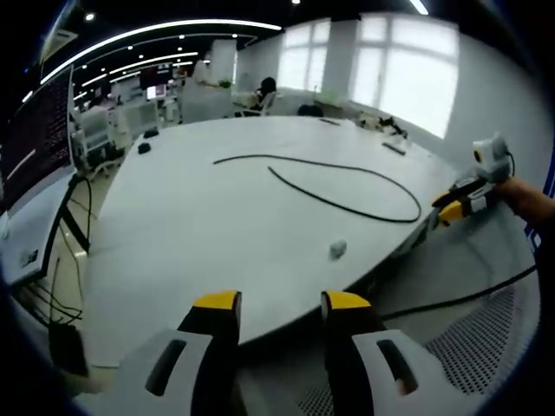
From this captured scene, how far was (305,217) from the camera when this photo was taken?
15.02 inches

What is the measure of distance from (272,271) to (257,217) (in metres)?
0.126

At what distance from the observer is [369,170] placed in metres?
0.629

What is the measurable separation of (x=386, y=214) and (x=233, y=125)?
88.2 centimetres

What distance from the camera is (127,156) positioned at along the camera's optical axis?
0.567 m

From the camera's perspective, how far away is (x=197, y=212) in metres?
0.357

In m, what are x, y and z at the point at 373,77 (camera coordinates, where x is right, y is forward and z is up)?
(1.261, 1.774, 1.802)

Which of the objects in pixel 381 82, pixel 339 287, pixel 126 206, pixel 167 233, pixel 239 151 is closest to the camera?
pixel 339 287

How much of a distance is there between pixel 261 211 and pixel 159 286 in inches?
9.76

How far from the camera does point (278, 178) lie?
0.498 m

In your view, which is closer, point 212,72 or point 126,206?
point 126,206

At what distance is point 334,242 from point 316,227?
49 mm

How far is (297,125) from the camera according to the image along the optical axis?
103.8 cm

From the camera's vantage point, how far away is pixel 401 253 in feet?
1.143

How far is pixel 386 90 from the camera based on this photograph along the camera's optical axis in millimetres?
1717

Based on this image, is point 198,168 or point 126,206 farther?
point 198,168

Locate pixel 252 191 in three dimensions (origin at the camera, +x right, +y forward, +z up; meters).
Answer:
(-0.067, 0.434, 0.043)
